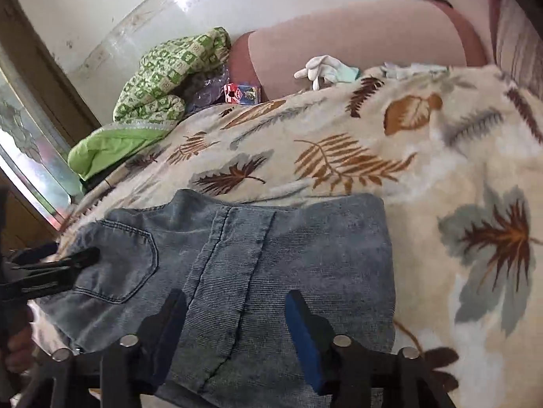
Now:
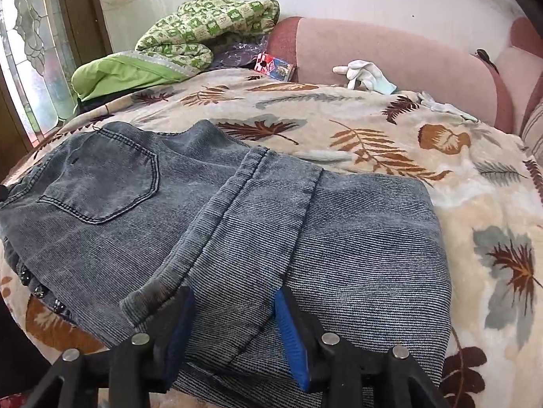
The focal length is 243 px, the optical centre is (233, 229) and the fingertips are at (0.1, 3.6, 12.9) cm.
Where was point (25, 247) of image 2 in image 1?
[74, 331]
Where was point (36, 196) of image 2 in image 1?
[70, 288]
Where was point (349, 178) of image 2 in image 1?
[298, 214]
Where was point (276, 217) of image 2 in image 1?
[235, 270]
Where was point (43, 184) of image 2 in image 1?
[73, 277]
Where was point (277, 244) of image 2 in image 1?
[235, 290]
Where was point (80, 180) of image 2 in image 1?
[100, 270]
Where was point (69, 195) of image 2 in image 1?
[95, 283]
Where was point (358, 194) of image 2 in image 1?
[303, 230]
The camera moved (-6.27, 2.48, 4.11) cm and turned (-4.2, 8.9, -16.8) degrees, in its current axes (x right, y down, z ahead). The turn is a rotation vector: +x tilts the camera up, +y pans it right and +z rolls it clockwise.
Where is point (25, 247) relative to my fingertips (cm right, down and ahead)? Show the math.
Same point in image 1: (74, 331)
Lens distortion: too large to triangulate
Estimated depth ≈ 15.3 cm
Right of the camera ≈ -18.1 cm
Down from the camera ≈ 1.6 cm
Offset = (right, down, depth) − fingertips = (-18.1, 1.6, 15.3) − (0.1, 3.6, 12.9) = (-18.2, -2.0, 2.4) cm
If I closed now, would that point be between the fingertips? no
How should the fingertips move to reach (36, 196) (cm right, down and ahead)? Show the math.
Same point in image 1: (70, 288)
Lens distortion: too large to triangulate
Estimated depth ≈ 20.3 cm
Right of the camera ≈ -22.1 cm
Down from the camera ≈ -3.7 cm
Offset = (right, down, depth) − fingertips = (-22.1, -3.7, 20.3) − (0.1, 3.6, 12.9) = (-22.2, -7.3, 7.4) cm
If I closed now, would that point be between the fingertips? no
